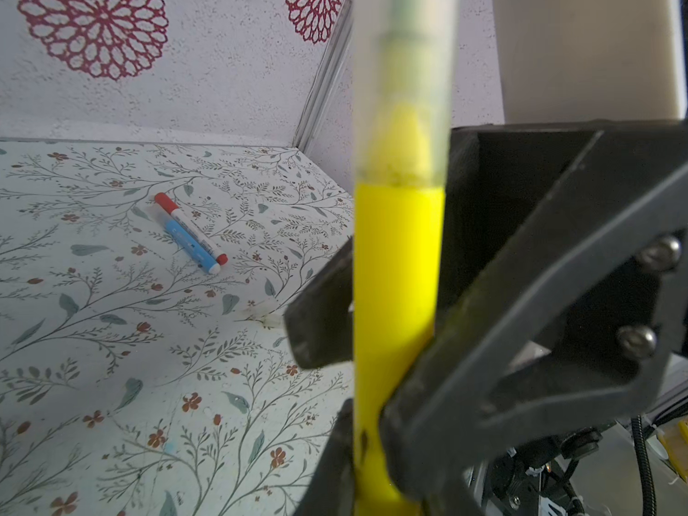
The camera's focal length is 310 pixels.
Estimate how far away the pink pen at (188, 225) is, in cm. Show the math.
Physical size ≈ 14.4 cm
Edge pixels: (156, 194), (226, 262)
Size in the image = √((226 - 156)² + (262 - 194)²) = 98 px
Depth = focal length · physical size / size in the image = 310 · 14.4 / 98 = 45.6 cm
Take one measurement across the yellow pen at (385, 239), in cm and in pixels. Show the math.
Physical size ≈ 1.5 cm
Edge pixels: (354, 239), (441, 241)
Size in the image = √((441 - 354)² + (241 - 239)²) = 87 px
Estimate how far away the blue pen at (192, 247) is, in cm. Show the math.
Physical size ≈ 9.8 cm
Edge pixels: (167, 222), (217, 272)
Size in the image = √((217 - 167)² + (272 - 222)²) = 71 px
Depth = focal length · physical size / size in the image = 310 · 9.8 / 71 = 42.8 cm
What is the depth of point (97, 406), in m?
0.261
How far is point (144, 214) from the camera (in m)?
0.431
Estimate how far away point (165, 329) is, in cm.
33.4
